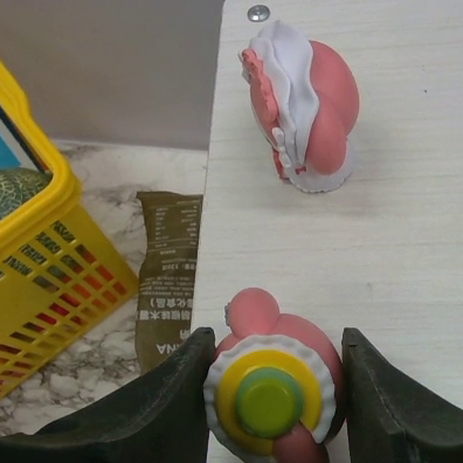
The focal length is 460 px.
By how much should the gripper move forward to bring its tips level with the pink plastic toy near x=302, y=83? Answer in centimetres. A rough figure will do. 6
